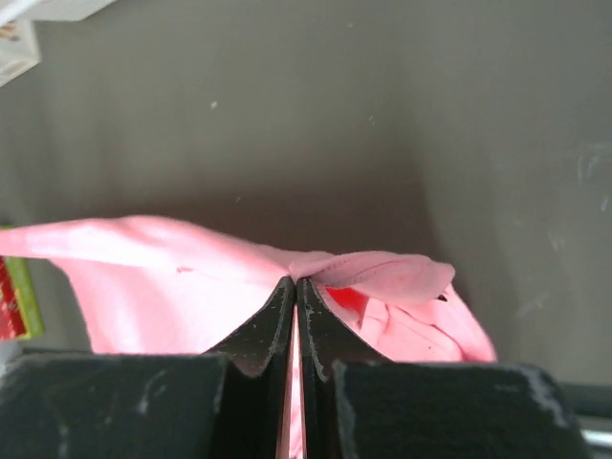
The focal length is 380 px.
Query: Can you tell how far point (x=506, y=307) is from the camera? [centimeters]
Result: ~31 centimeters
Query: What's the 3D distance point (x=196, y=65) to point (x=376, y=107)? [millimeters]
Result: ~213 millimeters
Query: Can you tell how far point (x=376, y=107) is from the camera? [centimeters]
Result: ~33 centimeters
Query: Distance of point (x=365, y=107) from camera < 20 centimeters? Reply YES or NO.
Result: NO
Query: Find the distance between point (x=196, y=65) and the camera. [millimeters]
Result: ~411 millimeters
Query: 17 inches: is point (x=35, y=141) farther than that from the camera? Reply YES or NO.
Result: YES
